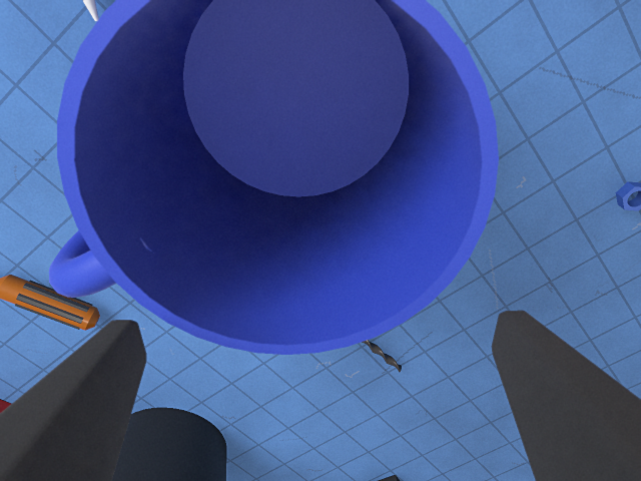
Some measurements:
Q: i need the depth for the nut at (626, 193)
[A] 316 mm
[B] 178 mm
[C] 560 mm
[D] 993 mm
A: B
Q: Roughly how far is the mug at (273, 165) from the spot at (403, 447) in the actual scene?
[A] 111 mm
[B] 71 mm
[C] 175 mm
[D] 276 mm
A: C
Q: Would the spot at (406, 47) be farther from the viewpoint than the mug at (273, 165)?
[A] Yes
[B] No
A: B
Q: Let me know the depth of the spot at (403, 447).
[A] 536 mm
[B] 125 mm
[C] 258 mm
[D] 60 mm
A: C
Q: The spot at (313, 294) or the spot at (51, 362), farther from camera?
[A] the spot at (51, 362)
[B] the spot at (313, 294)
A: A
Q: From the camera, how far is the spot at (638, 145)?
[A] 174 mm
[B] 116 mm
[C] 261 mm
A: A
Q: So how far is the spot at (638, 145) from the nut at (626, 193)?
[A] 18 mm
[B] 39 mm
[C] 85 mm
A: A
